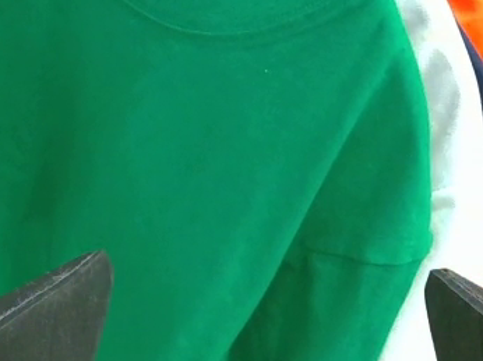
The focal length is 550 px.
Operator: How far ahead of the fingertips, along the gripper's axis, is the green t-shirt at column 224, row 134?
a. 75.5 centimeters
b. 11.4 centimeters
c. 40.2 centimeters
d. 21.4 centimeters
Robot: b
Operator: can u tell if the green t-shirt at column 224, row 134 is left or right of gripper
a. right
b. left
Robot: b
